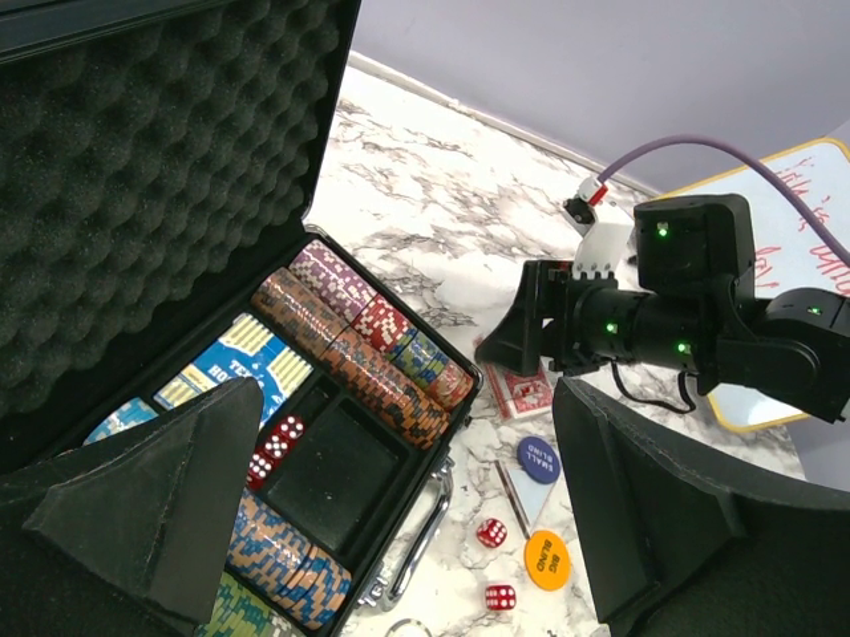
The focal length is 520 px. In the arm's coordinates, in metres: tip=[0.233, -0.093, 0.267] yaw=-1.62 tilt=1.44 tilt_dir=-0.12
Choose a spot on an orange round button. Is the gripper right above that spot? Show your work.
Orange round button: at (547, 564)
Where the gripper would land: (227, 531)
Gap right in the picture ≈ 0.271 m
Gap up in the picture ≈ -0.005 m
Picture right, in the arm's axes = (cos(yaw), sin(yaw)) = (cos(-1.62), sin(-1.62)) = (-0.049, -0.999)
Picture up, in the arm's axes = (-sin(yaw), cos(yaw)) = (0.999, -0.049)
Move = gap right × picture right + gap up × picture up = 0.271 × (-0.049, -0.999) + (-0.005) × (0.999, -0.049) = (-0.018, -0.270) m
New position = tip + move = (0.233, -0.093) + (-0.018, -0.270) = (0.215, -0.363) m
Distance to move = √((-0.018)² + (-0.270)²) = 0.271 m
Lined up (within 0.02 m)? 0.271 ≥ 0.02, so no
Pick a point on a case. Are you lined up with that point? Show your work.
Case: at (166, 122)
Where the gripper would land: (227, 531)
Gap right in the picture ≈ -0.092 m
Gap up in the picture ≈ 0.148 m
Picture right, in the arm's axes = (cos(yaw), sin(yaw)) = (cos(-1.62), sin(-1.62)) = (-0.049, -0.999)
Picture up, in the arm's axes = (-sin(yaw), cos(yaw)) = (0.999, -0.049)
Move = gap right × picture right + gap up × picture up = -0.092 × (-0.049, -0.999) + 0.148 × (0.999, -0.049) = (0.152, 0.085) m
New position = tip + move = (0.233, -0.093) + (0.152, 0.085) = (0.385, -0.008) m
Distance to move = √(0.152² + 0.085²) = 0.174 m
Lined up (within 0.02 m)? 0.174 ≥ 0.02, so no
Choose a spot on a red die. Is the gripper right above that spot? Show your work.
Red die: at (500, 597)
Where the gripper would land: (227, 531)
Gap right in the picture ≈ 0.208 m
Gap up in the picture ≈ -0.033 m
Picture right, in the arm's axes = (cos(yaw), sin(yaw)) = (cos(-1.62), sin(-1.62)) = (-0.049, -0.999)
Picture up, in the arm's axes = (-sin(yaw), cos(yaw)) = (0.999, -0.049)
Move = gap right × picture right + gap up × picture up = 0.208 × (-0.049, -0.999) + (-0.033) × (0.999, -0.049) = (-0.043, -0.206) m
New position = tip + move = (0.233, -0.093) + (-0.043, -0.206) = (0.190, -0.299) m
Distance to move = √((-0.043)² + (-0.206)²) = 0.210 m
Lined up (within 0.02 m)? 0.210 ≥ 0.02, so no
